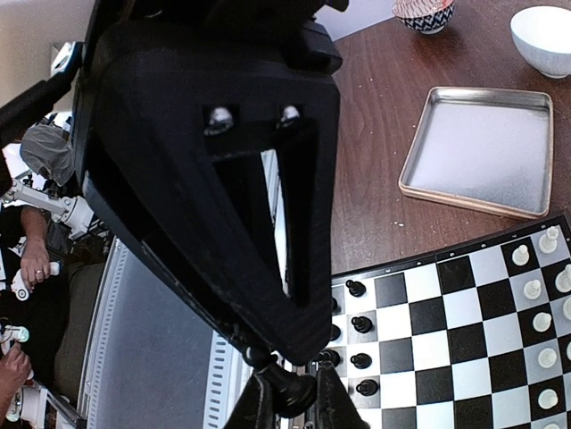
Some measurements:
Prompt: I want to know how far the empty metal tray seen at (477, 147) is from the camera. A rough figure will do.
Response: 30 cm

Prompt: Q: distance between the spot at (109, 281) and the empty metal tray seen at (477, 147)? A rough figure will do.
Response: 76 cm

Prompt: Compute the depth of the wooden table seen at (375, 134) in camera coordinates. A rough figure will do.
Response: 40 cm

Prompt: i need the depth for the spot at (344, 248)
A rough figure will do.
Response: 34 cm

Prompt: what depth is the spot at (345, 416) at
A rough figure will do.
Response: 6 cm

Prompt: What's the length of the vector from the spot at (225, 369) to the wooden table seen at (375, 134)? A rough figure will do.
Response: 37 cm

